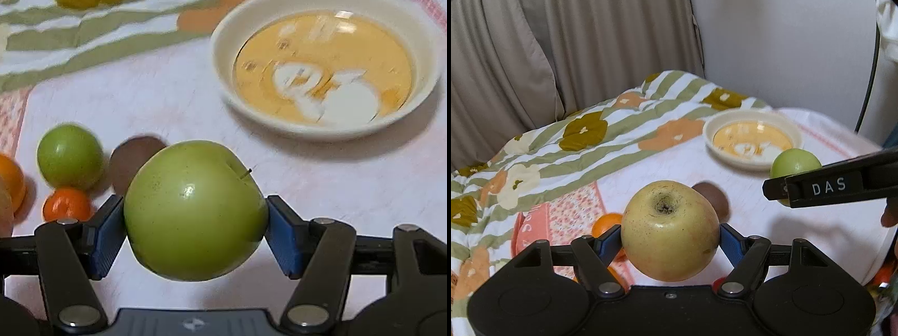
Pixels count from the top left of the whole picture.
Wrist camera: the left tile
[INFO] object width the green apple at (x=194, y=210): 4.7 cm
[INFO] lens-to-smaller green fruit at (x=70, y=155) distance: 27.3 cm
